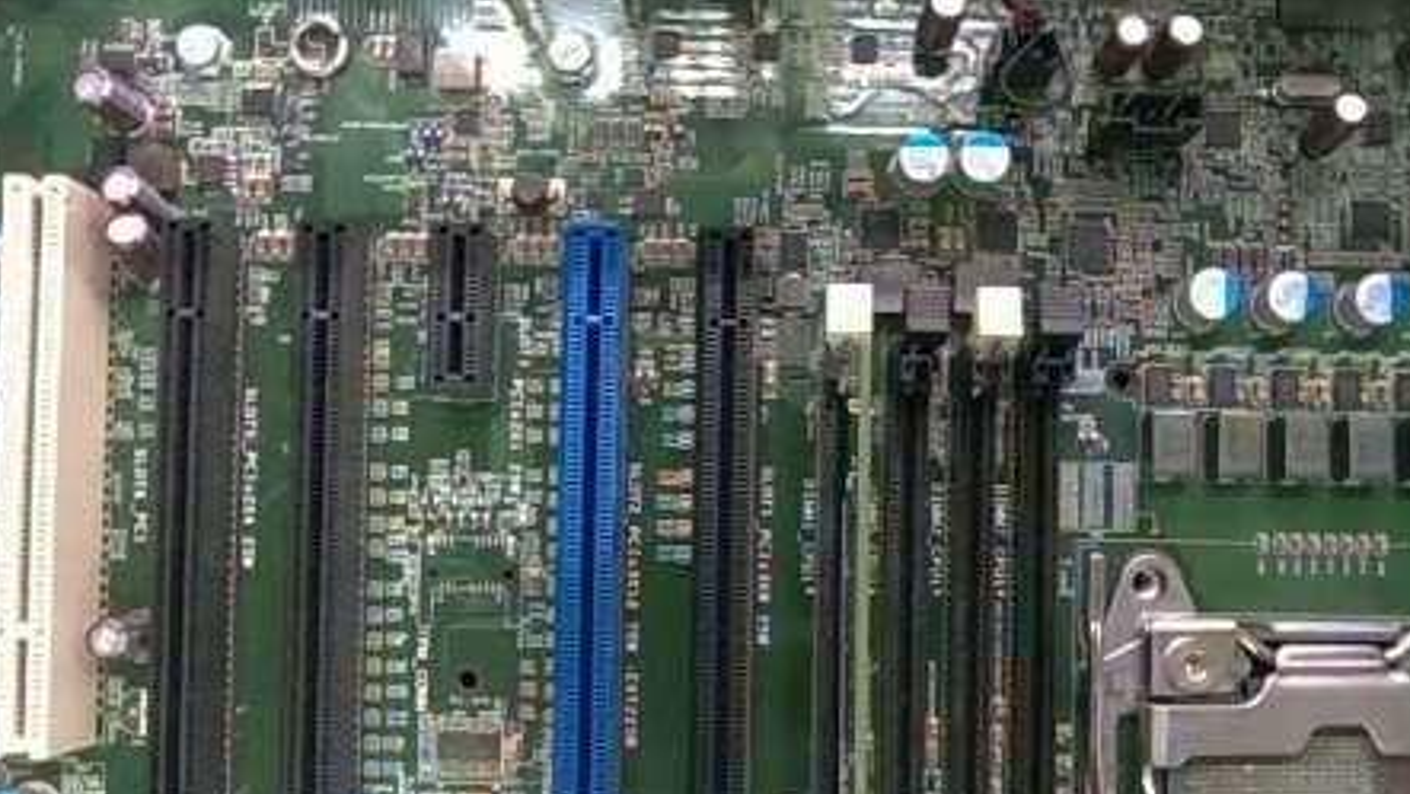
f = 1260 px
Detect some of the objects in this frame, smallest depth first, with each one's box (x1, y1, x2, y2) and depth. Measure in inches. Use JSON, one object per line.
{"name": "cylindrical capacitor", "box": [1142, 13, 1206, 83], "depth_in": 7.6}
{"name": "cylindrical capacitor", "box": [1094, 13, 1152, 83], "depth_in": 7.6}
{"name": "cylindrical capacitor", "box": [73, 67, 156, 134], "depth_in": 7.6}
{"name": "cylindrical capacitor", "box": [1298, 92, 1372, 159], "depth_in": 7.7}
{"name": "cylindrical capacitor", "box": [1171, 268, 1241, 335], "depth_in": 7.8}
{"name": "cylindrical capacitor", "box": [1247, 271, 1314, 338], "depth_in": 7.8}
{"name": "cylindrical capacitor", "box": [1330, 271, 1404, 338], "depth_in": 7.8}

